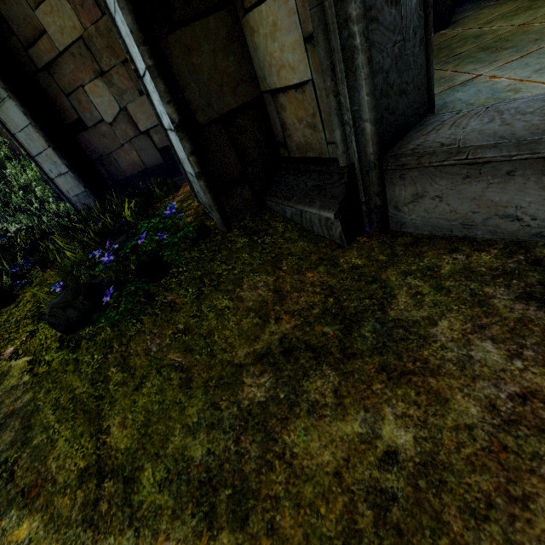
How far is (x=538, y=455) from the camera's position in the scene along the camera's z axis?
2.88 ft

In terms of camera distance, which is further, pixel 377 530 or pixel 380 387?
pixel 380 387

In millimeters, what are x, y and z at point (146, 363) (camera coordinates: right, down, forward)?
(-758, 543, 1633)

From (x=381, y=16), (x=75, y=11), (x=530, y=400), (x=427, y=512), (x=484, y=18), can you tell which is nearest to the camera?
(x=427, y=512)

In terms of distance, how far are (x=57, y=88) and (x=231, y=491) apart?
18.9ft

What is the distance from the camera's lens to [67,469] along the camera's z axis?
1.31 metres

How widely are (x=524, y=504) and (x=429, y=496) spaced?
251mm

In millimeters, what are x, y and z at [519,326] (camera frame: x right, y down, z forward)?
(1087, 238, 1201)

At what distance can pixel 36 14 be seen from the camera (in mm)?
3613

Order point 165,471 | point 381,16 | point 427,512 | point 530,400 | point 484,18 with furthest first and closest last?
point 484,18, point 381,16, point 165,471, point 530,400, point 427,512

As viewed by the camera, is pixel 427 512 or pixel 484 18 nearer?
pixel 427 512

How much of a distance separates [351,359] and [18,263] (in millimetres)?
4822

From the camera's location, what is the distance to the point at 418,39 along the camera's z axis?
163 cm

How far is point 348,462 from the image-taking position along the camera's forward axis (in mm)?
1032

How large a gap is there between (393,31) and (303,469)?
219 centimetres

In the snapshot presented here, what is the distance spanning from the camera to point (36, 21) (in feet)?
12.0

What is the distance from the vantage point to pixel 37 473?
1328mm

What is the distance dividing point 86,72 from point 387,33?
440 cm

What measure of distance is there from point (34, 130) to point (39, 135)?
8cm

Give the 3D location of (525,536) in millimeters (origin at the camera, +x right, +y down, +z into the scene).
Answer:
(710, 739, 764)

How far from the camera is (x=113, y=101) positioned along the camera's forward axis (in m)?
4.07

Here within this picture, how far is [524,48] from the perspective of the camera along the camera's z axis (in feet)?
9.21

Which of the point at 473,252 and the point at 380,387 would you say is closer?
the point at 380,387
